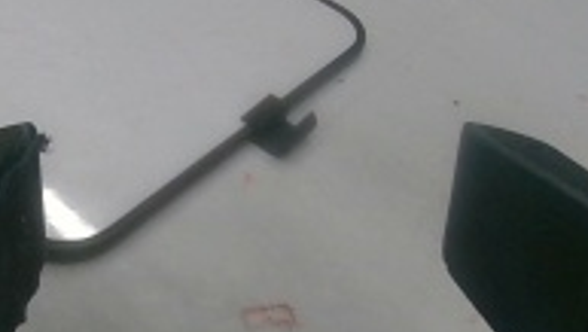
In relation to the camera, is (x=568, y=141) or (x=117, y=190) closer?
(x=117, y=190)

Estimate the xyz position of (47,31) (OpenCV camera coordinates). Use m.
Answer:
(-0.084, -0.046, 0.216)

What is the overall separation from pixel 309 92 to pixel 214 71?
3.3 centimetres

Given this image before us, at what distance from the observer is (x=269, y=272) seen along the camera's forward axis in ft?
0.587

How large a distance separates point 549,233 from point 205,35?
0.168m

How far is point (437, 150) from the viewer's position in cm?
22.9

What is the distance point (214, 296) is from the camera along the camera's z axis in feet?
0.557

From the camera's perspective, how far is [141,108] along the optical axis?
20.3 centimetres

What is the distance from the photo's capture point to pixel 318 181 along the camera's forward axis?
0.206 meters

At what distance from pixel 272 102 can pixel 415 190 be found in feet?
0.172

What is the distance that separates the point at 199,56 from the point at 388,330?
0.359 feet

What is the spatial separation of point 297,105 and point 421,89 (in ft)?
0.168

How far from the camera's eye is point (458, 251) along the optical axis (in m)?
0.109

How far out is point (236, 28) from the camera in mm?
241

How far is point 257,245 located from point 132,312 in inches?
1.59

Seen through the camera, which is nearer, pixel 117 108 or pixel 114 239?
pixel 114 239

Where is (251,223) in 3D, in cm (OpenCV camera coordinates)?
(-1.2, 1.6, 18.8)

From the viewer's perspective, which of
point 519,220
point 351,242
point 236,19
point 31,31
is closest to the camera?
point 519,220

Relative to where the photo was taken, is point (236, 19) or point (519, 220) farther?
point (236, 19)

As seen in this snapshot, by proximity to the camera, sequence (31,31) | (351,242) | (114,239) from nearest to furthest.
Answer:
(114,239) → (351,242) → (31,31)

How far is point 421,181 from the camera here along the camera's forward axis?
0.217 m

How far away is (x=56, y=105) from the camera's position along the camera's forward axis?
7.65 inches

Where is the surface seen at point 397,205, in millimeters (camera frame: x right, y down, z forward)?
(30, 12, 207)
